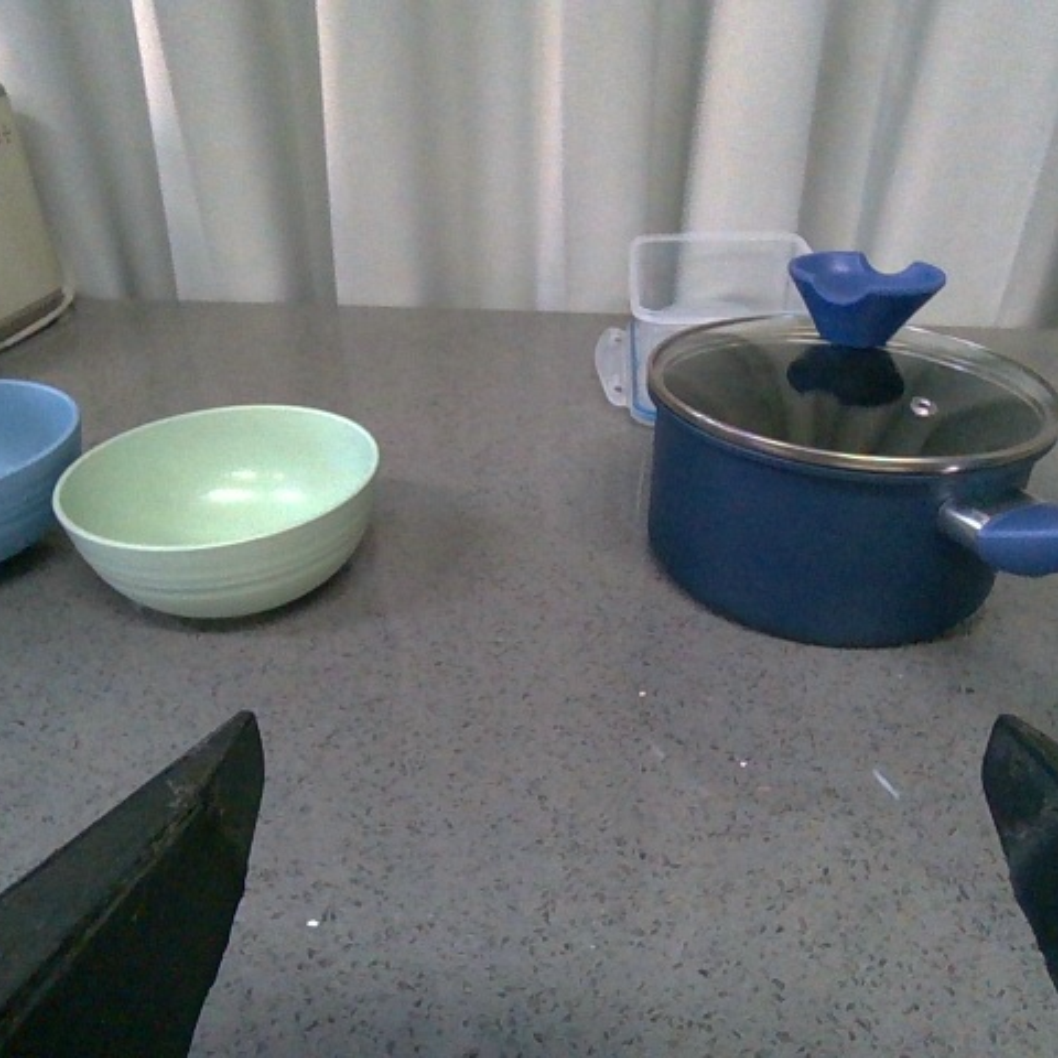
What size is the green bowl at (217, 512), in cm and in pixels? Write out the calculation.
Real size ~ 12.6 cm
Opposite edges: (56, 511), (369, 511)
Size in the image = 369 - 56 = 313 px
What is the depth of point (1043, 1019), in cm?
23.2
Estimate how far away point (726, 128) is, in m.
0.683
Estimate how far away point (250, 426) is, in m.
0.440
